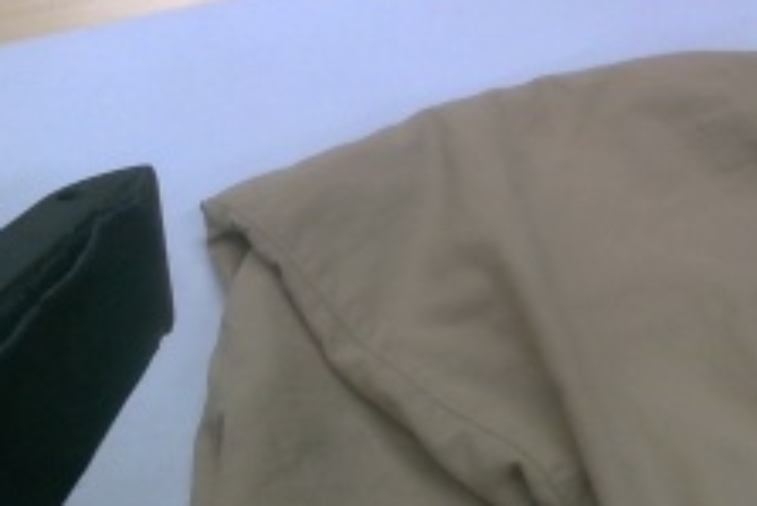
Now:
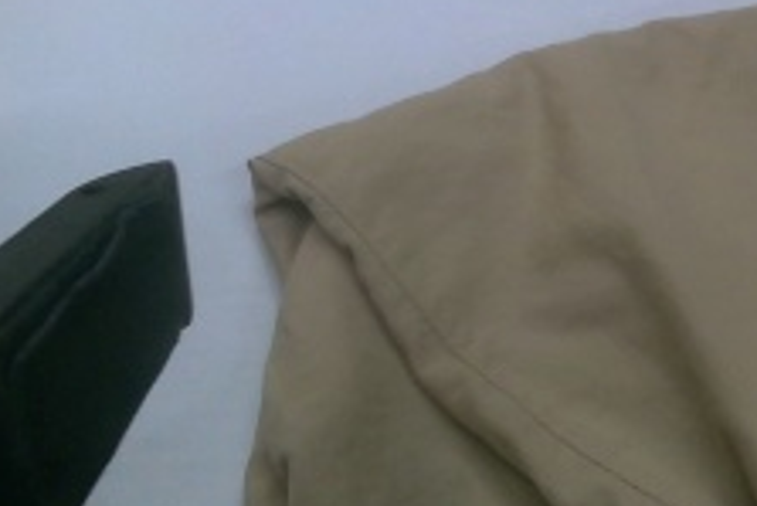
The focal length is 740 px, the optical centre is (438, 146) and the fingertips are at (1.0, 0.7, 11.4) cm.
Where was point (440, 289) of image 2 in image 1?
[349, 295]
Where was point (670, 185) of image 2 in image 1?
[541, 208]
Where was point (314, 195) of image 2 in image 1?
[249, 226]
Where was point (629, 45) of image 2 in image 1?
[518, 98]
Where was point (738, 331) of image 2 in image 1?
[579, 316]
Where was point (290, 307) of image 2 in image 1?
[230, 311]
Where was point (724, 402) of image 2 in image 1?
[551, 365]
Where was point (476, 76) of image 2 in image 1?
[389, 128]
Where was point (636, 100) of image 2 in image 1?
[521, 142]
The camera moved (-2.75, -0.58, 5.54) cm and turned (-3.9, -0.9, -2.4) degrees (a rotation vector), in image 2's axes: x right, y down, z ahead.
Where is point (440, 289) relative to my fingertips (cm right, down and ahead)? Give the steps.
Same point in image 1: (349, 295)
Lens distortion: small
Without the rotation = (349, 295) rotated by (3.9, 0.9, 2.4) degrees = (357, 239)
Parallax in x = 357 - 440 = -83 px
Pixels from centre = 357 - 438 = -81 px
Depth = (focal length · move right - pixels from centre · move ahead) / parallax = (740 · (-2.75) - (-81) · 5.54) / (-83) = (-2035 - (-448.74)) / (-83) = -1586.26 / (-83) = 19.1 cm
Right of the camera = (x - centre x) · depth / focal length = (440 - 438) · 19.1 / 740 = 0.1 cm
Down from the camera = (y - centre y) · depth / focal length = (289 - 146) · 19.1 / 740 = 3.7 cm
Offset = (right, down, depth) - fingertips = (0.1, 3.7, 19.1) - (1.0, 0.7, 11.4) = (-0.9, 3.0, 7.7) cm
Would closing now pinch that exact spot? no
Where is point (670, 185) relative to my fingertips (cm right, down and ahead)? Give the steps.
Same point in image 1: (541, 208)
Lens distortion: small
Without the rotation = (541, 208) rotated by (3.9, 0.9, 2.4) degrees = (551, 162)
Parallax in x = 551 - 670 = -119 px
Pixels from centre = 551 - 438 = 113 px
Depth = (focal length · move right - pixels from centre · move ahead) / parallax = (740 · (-2.75) - 113 · 5.54) / (-119) = (-2035 - 626.02) / (-119) = -2661.02 / (-119) = 22.4 cm
Right of the camera = (x - centre x) · depth / focal length = (670 - 438) · 22.4 / 740 = 7.0 cm
Down from the camera = (y - centre y) · depth / focal length = (185 - 146) · 22.4 / 740 = 1.2 cm
Offset = (right, down, depth) - fingertips = (7.0, 1.2, 22.4) - (1.0, 0.7, 11.4) = (6.0, 0.5, 11.0) cm
Would closing now pinch that exact spot? no
